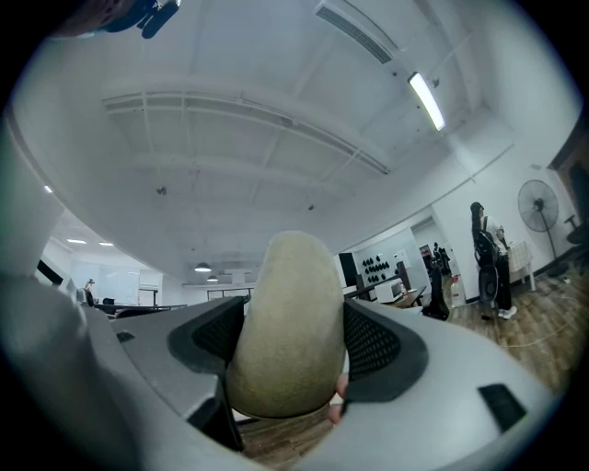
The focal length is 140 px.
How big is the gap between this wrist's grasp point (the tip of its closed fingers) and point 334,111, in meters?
2.588

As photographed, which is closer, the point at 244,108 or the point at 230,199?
the point at 244,108

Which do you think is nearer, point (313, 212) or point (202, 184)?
point (202, 184)

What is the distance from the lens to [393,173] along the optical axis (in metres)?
2.814

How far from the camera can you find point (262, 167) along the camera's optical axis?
2.684 meters

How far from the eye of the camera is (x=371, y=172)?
3.188m

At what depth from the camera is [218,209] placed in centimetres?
360.8

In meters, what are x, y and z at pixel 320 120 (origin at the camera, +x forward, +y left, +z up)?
(1.784, -0.397, 1.753)

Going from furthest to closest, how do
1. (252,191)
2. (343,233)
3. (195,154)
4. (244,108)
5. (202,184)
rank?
(343,233) → (252,191) → (202,184) → (195,154) → (244,108)

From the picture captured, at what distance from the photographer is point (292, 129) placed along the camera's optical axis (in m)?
1.851

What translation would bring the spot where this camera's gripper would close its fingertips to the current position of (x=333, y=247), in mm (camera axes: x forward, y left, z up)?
(4524, -1324, -454)

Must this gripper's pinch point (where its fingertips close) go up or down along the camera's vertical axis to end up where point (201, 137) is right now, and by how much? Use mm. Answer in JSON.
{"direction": "up", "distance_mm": 1655}

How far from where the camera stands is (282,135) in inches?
83.67

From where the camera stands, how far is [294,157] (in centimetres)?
261.1

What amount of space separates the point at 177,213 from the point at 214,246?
2.503 meters

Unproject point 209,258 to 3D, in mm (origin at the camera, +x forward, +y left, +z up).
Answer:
(6214, 4257, -1241)

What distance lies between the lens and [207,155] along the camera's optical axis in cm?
212.4

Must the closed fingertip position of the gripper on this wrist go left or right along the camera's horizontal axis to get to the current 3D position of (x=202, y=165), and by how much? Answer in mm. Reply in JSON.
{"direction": "left", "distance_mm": 1814}

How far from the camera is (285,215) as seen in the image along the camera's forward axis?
456.2 centimetres

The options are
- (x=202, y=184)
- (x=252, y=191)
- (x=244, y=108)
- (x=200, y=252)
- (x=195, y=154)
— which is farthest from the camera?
(x=200, y=252)

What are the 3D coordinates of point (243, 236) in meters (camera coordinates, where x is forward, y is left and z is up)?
(5.269, 2.032, -0.148)

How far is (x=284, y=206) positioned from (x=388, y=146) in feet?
10.111

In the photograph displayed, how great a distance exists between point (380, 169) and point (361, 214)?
1322mm

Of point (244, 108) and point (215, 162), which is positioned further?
point (215, 162)

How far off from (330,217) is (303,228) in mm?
1358

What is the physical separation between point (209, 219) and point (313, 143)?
3612 millimetres

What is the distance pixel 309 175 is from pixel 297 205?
1.185m
